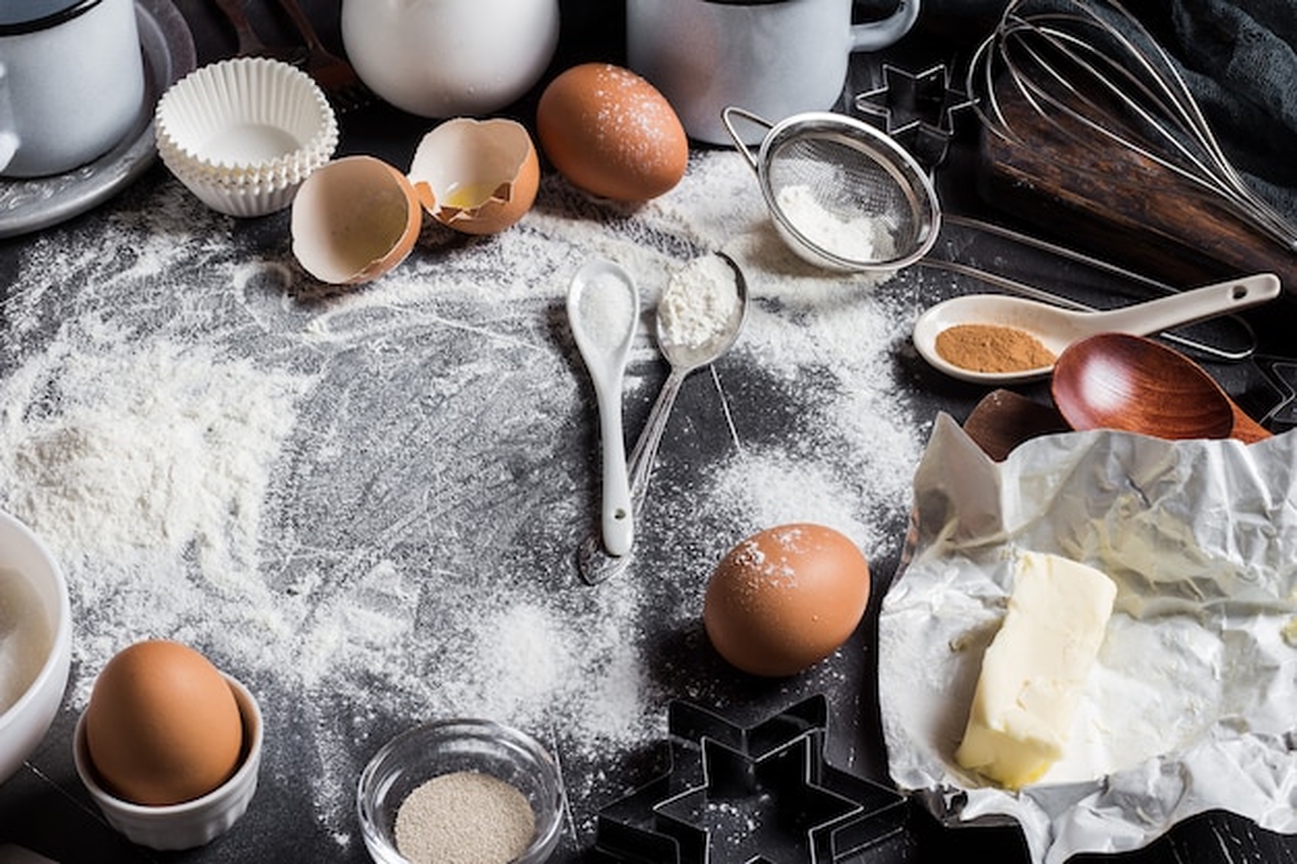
Width across the stick of butter, please. Reply in plain English. Answer: In reality, the stick of butter is 3.2 centimetres wide.
Width across the white ceramic bowl at pixel (189,813), please. Reply in plain English. Answer: In reality, the white ceramic bowl at pixel (189,813) is 5.3 centimetres wide.
How long is the fine mesh strainer at pixel (883,210) in actual size? Reply in plain English. Answer: The estimated length of the fine mesh strainer at pixel (883,210) is 21.7 centimetres.
